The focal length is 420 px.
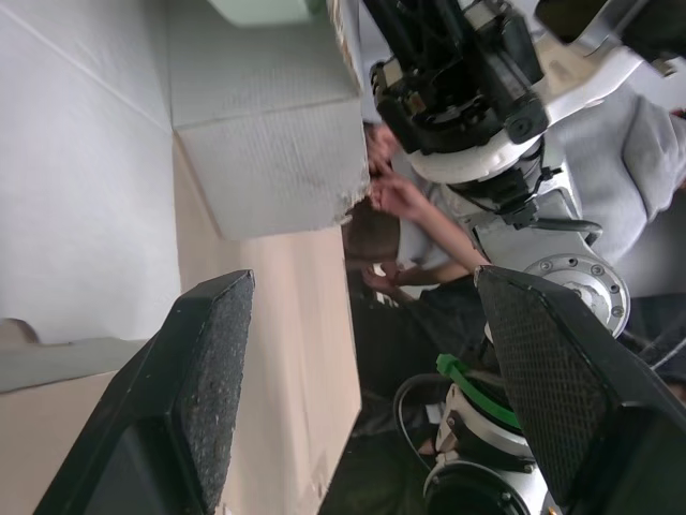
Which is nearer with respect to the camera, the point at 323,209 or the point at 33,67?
the point at 33,67

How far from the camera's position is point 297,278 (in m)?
0.38

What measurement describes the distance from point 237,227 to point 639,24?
0.621ft

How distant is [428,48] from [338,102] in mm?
41

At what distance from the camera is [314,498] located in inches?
13.60

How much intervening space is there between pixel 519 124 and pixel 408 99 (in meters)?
0.05

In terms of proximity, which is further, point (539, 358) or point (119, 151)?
point (119, 151)

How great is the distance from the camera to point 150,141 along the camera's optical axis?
0.17 m

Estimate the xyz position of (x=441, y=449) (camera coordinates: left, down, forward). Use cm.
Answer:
(-6.1, 12.2, 26.9)

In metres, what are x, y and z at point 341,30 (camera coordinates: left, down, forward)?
(0.001, -0.076, 0.142)

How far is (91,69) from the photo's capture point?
0.14m

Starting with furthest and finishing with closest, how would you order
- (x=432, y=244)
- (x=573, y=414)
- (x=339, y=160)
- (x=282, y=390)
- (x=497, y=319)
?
(x=432, y=244)
(x=282, y=390)
(x=339, y=160)
(x=497, y=319)
(x=573, y=414)

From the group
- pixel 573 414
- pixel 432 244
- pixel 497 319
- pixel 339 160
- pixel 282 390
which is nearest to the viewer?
pixel 573 414

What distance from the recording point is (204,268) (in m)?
0.20

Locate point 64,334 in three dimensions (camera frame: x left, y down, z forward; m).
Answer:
(0.074, 0.021, 0.111)

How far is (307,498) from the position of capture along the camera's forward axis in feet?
1.06

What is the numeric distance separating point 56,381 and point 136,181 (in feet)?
0.24

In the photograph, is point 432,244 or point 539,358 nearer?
point 539,358

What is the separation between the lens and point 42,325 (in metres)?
0.10

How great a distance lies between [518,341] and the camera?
8.4 centimetres

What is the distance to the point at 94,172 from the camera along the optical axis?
5.16 inches

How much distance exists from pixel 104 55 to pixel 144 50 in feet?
0.10

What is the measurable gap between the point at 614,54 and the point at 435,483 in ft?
0.75
